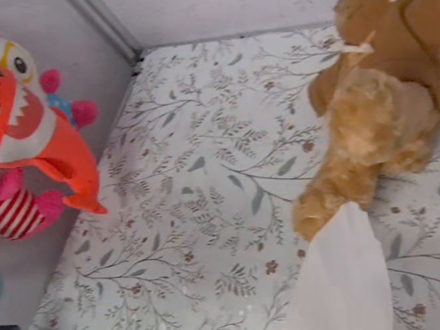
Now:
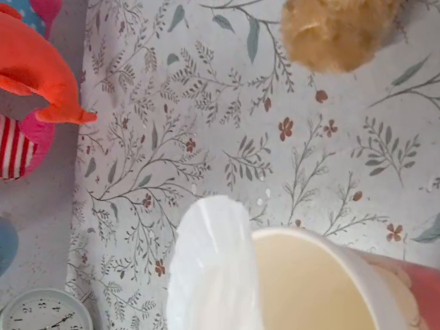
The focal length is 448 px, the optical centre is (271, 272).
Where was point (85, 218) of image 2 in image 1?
[64, 288]
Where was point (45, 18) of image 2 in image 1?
[78, 123]
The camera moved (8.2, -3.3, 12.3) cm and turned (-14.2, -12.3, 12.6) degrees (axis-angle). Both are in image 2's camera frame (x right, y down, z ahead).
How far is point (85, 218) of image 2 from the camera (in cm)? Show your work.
Match in image 1: (64, 288)
Lens distortion: small
With the camera's turn undone = (64, 288) rotated by (14.2, 12.3, -12.6) degrees = (166, 211)
Disparity in x = 166 - 85 = 81 px
Pixels from centre = 166 - 271 = -105 px
Depth = (focal length × move right - pixels from centre × move ahead) / disparity = (448 × 8.2 - (-105) × 12.3) / 81 = (3673.6 - (-1291.5)) / 81 = 4965.1 / 81 = 61.3 cm
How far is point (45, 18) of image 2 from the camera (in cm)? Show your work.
Match in image 1: (78, 123)
Lens distortion: small, but non-square pixels can throw off triangulation
Depth by eye ≈ 61.2 cm
